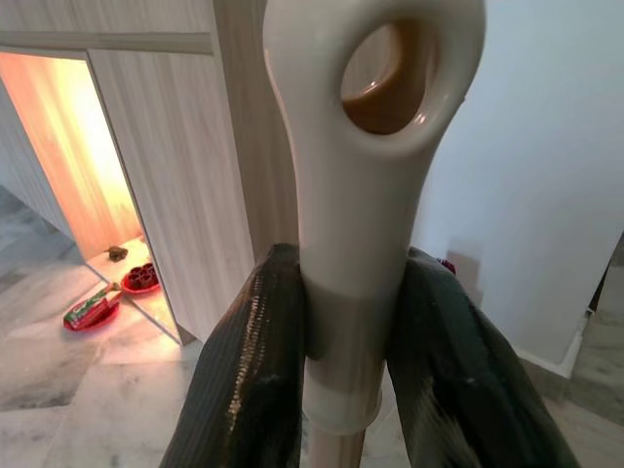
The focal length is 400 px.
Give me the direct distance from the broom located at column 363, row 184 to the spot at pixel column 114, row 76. 747 mm
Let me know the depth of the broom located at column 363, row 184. 63 mm
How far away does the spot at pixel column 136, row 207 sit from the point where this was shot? 872 mm
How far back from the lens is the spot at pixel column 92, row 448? 874 mm
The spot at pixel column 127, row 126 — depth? 726 mm
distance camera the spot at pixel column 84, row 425 922 mm
